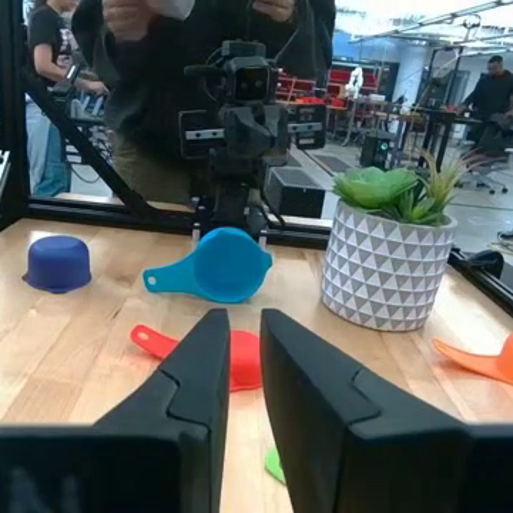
Tell me how much farther the gripper must advance to line up with the white patterned pot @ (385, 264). In m, please. 0.359
Should the TCP slide left or right to align with the white patterned pot? right
